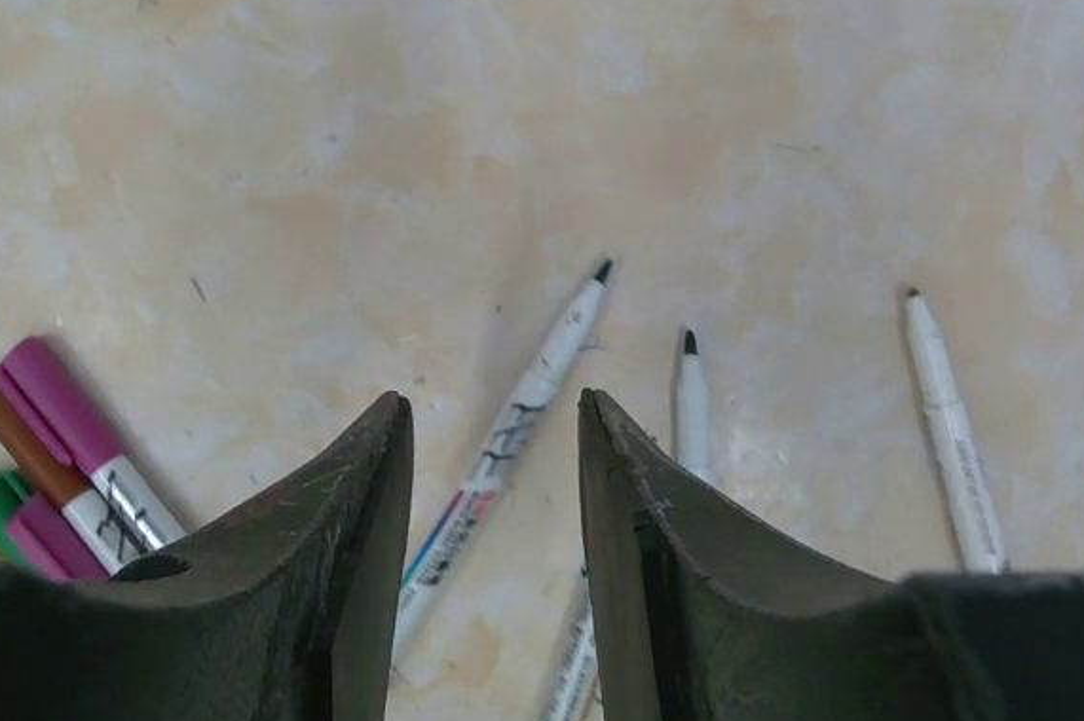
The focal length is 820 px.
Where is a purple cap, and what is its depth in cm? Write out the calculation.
Pixel: (40, 389)
Edge pixels: (11, 352), (99, 465)
Size in pixels = √((99 − 11)² + (465 − 352)²) = 143 px
True size ≈ 3.9 cm
Distance = focal length × true size ÷ size in pixels = 820 × 3.9 ÷ 143 = 22.4 cm
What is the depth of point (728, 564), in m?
0.075
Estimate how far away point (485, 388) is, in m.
0.225
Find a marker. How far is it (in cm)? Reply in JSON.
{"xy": [972, 518], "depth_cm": 21.9}
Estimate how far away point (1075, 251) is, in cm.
22.2
